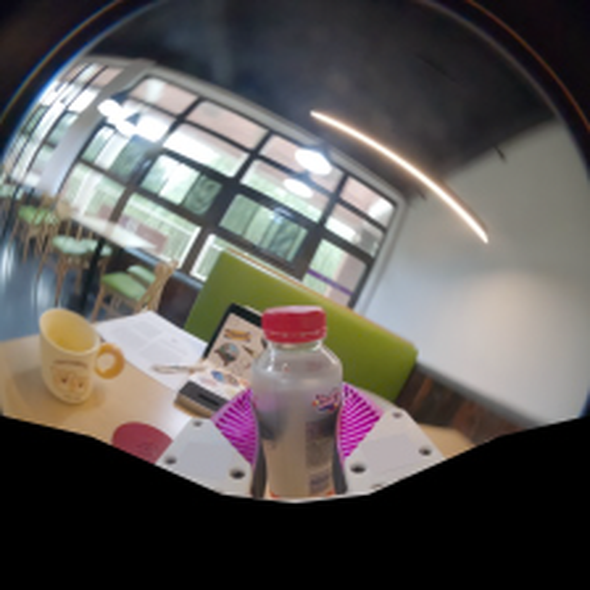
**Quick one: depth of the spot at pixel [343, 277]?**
307 centimeters

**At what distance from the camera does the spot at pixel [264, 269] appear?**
111 centimeters

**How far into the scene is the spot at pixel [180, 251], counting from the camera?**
254 centimeters

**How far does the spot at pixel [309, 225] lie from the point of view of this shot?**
290 centimeters

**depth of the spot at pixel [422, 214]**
243 centimeters

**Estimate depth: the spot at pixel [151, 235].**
239 centimeters

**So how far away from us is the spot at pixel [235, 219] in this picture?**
267 centimeters

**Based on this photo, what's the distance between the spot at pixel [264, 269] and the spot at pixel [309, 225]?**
198 centimeters

